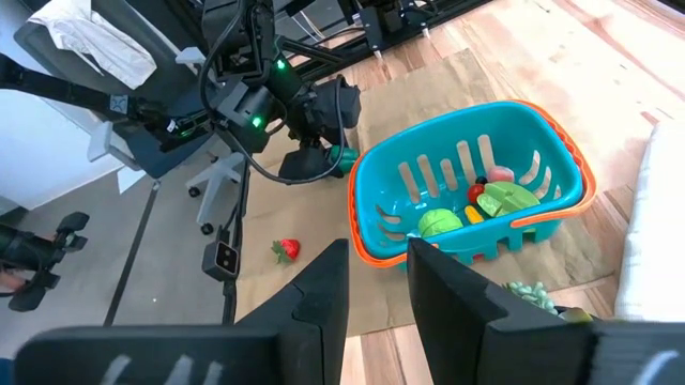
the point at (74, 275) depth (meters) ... 2.317
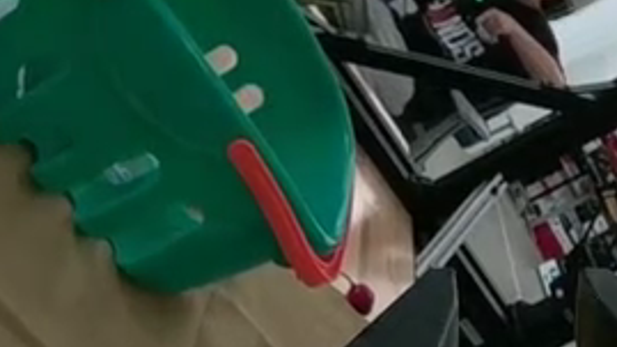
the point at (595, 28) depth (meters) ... 3.718
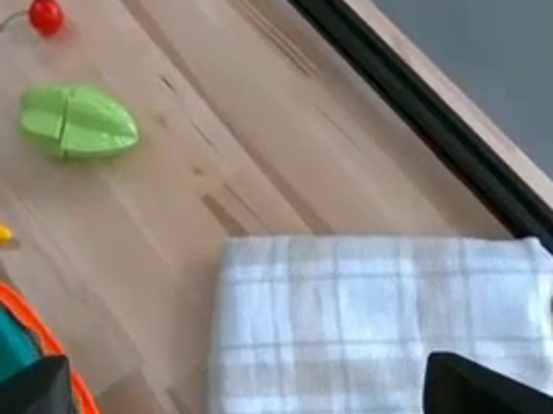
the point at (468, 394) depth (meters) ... 0.093
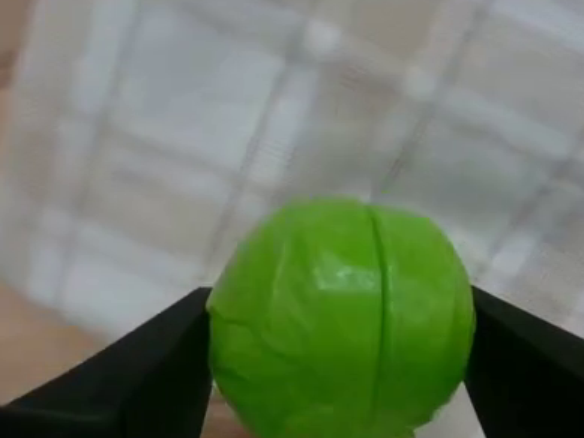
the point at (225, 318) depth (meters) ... 0.088
